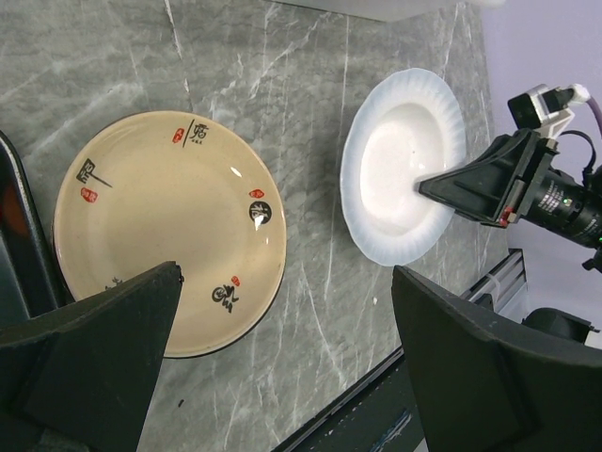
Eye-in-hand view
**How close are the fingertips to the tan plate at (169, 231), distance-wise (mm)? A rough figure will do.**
122 millimeters

